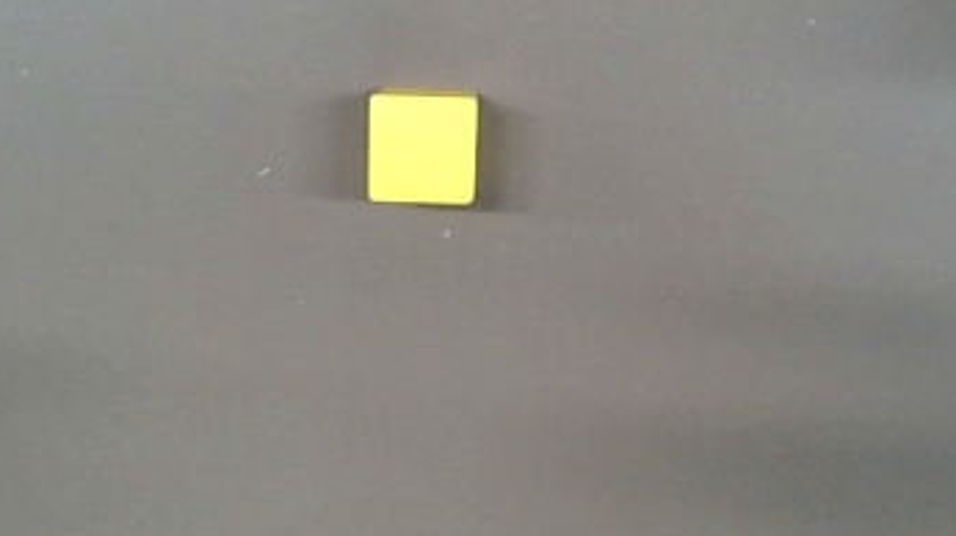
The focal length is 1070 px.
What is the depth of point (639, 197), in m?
0.54
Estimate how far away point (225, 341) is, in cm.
56.3
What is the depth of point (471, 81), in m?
0.53
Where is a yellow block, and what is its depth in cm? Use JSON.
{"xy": [421, 128], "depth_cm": 49.5}
